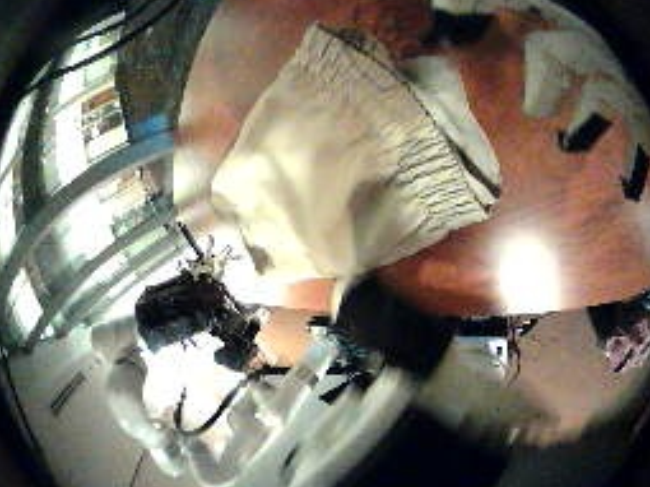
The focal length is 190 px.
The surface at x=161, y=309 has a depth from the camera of 22.8 centimetres.
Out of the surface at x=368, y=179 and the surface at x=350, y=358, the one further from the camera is the surface at x=350, y=358.
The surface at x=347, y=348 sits 54.6 centimetres from the camera.
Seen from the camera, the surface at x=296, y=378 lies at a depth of 48.3 centimetres.
